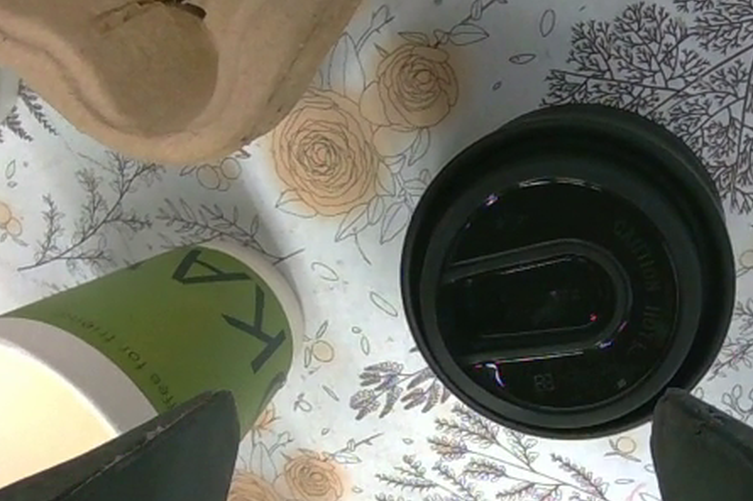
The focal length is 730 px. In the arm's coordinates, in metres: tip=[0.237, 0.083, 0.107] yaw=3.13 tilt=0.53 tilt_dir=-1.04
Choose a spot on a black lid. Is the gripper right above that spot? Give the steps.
Black lid: pixel (571, 278)
Going straight down, the gripper lands at: (499, 308)
Error right in the picture ≈ 0.019 m
Error up in the picture ≈ 0.010 m
Picture right, in the arm's axes = (cos(yaw), sin(yaw)) = (cos(3.13), sin(3.13)) = (-1.000, 0.012)
Picture up, in the arm's axes = (-sin(yaw), cos(yaw)) = (-0.012, -1.000)
Move = error right × picture right + error up × picture up = 0.019 × (-1.000, 0.012) + 0.010 × (-0.012, -1.000) = (-0.019, -0.010) m
Goal = tip + move = (0.237, 0.083) + (-0.019, -0.010) = (0.218, 0.073) m
Length of the move = √((-0.019)² + (-0.010)²) = 0.021 m
Lined up (within 0.02 m)? 0.021 ≥ 0.02, so no
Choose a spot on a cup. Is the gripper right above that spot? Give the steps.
Cup: pixel (12, 391)
Going straight down, the gripper lands at: (499, 308)
Error right in the picture ≈ -0.111 m
Error up in the picture ≈ -0.012 m
Picture right, in the arm's axes = (cos(yaw), sin(yaw)) = (cos(3.13), sin(3.13)) = (-1.000, 0.012)
Picture up, in the arm's axes = (-sin(yaw), cos(yaw)) = (-0.012, -1.000)
Move = error right × picture right + error up × picture up = -0.111 × (-1.000, 0.012) + (-0.012) × (-0.012, -1.000) = (0.111, 0.011) m
Goal = tip + move = (0.237, 0.083) + (0.111, 0.011) = (0.348, 0.094) m
Length of the move = √(0.111² + 0.011²) = 0.112 m
Lined up (within 0.02 m)? 0.112 ≥ 0.02, so no
